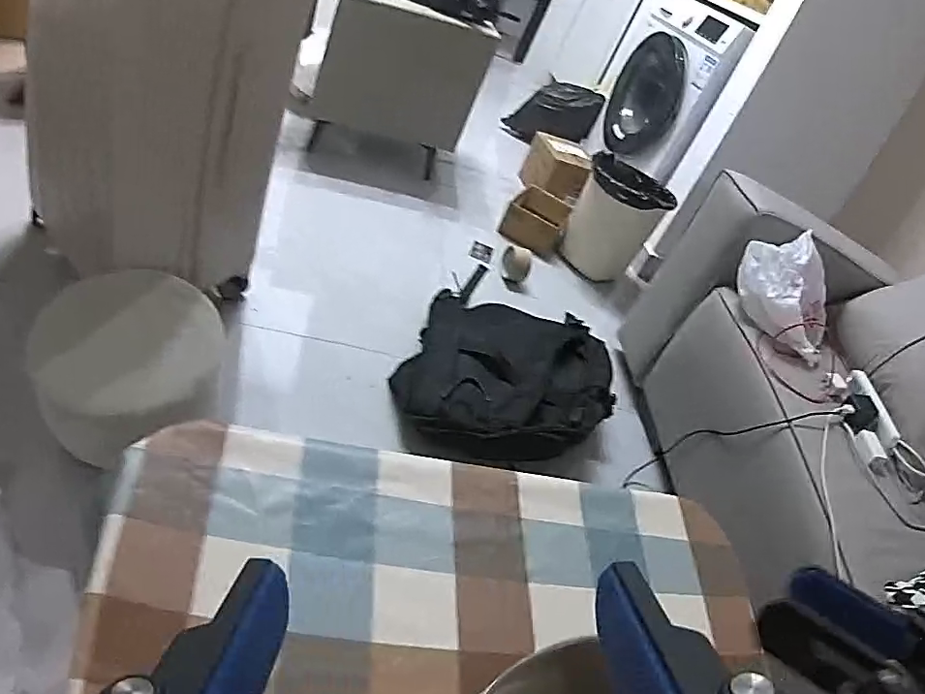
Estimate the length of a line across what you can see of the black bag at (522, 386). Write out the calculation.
Real span: about 38.2 cm
Opposite edges: (403, 362), (614, 406)
Apparent span = sqrt((614 - 403)^2 + (406 - 362)^2) = 216 px
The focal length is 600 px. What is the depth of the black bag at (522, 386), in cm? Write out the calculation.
Distance from the camera = focal length * real span / apparent span = 600 * 38.2 / 216 = 106.1 cm
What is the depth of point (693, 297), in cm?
106.9
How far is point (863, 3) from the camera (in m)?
0.948
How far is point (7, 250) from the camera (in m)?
0.923
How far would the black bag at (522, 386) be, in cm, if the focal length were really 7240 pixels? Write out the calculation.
Distance from the camera = focal length * real span / apparent span = 7240 * 38.2 / 216 = 1280.4 cm
